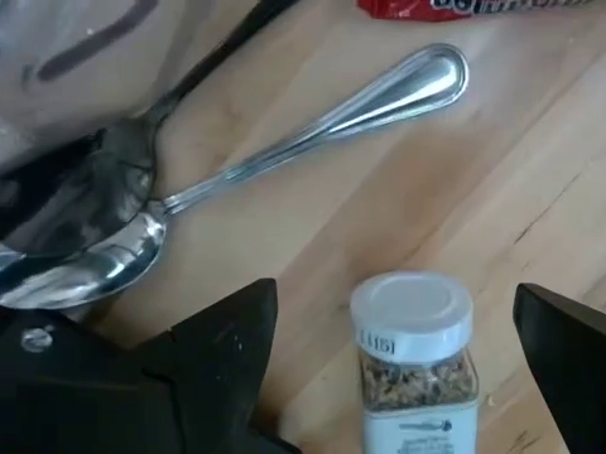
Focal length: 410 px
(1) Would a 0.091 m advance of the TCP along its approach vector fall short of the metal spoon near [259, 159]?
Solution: No
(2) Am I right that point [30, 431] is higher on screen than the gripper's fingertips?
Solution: No
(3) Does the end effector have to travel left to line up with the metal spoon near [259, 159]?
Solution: Yes
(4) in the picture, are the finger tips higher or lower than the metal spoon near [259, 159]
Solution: Lower
